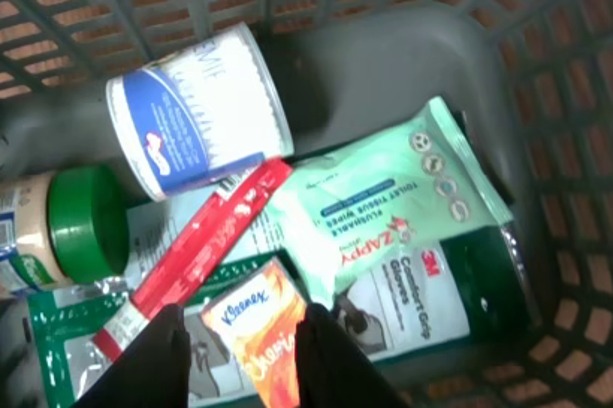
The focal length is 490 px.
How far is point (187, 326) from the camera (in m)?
0.298
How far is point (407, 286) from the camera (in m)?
0.298
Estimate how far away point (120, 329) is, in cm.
28.9
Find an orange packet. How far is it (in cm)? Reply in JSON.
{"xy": [253, 316], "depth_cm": 26.8}
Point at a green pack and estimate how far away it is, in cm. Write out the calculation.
Position in the image: (395, 192)
Edge pixels: (285, 248), (474, 158)
Apparent size = sqrt((474 - 285)^2 + (248 - 158)^2) = 209 px
Physical size: about 13.2 cm
Depth = focal length * physical size / apparent size = 490 * 13.2 / 209 = 30.9 cm
